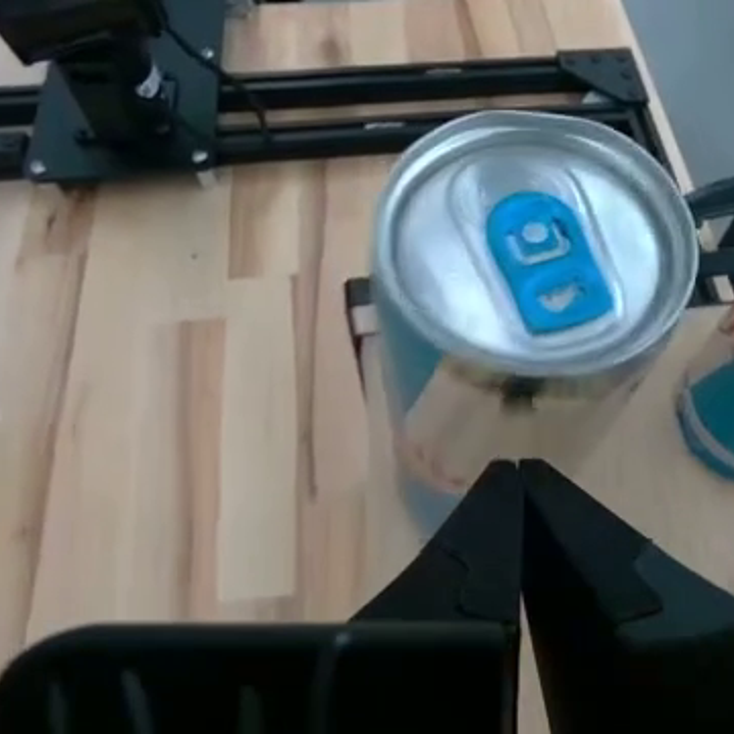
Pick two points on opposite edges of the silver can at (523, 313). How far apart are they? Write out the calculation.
Real size ≈ 4.9 cm
Edge pixels: (382, 332), (689, 292)
Size in the image = √((689 − 382)² + (332 − 292)²) = 310 px
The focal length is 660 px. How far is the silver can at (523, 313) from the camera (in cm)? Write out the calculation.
Distance = focal length × real size ÷ size in the image = 660 × 4.9 ÷ 310 = 10.4 cm
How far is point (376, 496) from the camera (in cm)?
36.7
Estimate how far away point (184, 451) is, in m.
0.375
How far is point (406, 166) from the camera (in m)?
0.109
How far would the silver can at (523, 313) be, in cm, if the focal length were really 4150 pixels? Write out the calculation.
Distance = focal length × real size ÷ size in the image = 4150 × 4.9 ÷ 310 = 65.6 cm
